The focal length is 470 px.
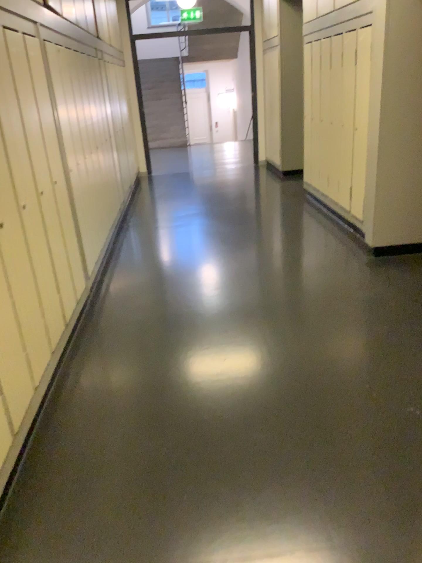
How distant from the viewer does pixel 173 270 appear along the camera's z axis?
158 inches

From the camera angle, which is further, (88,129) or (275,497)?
(88,129)

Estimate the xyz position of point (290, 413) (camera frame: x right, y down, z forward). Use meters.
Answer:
(0.37, 0.65, 2.19)

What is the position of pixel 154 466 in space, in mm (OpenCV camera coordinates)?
(-234, 796, 1955)

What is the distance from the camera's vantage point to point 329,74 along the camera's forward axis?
4.68 m

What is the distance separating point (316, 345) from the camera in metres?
2.73

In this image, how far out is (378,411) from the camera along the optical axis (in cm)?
216

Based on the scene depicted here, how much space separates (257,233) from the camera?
4781 millimetres

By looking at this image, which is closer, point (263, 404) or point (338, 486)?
point (338, 486)

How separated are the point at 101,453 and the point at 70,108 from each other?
97.8 inches

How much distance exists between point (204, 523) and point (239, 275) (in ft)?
7.67

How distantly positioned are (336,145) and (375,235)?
4.30ft

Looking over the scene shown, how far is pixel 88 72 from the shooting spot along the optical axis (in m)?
4.21

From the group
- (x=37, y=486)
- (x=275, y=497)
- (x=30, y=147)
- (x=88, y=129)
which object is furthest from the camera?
(x=88, y=129)

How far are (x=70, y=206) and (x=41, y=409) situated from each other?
1399mm

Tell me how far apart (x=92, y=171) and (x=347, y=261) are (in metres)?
2.29

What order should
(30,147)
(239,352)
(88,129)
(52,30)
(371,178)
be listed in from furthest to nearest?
1. (88,129)
2. (371,178)
3. (52,30)
4. (239,352)
5. (30,147)

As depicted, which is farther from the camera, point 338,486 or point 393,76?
point 393,76

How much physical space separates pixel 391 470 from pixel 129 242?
11.5 feet

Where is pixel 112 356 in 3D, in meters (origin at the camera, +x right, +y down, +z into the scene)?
(-0.58, 0.48, 2.79)

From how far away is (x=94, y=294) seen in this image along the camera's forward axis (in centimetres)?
361

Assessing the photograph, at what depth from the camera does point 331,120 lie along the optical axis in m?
4.76

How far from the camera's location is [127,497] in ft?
5.94
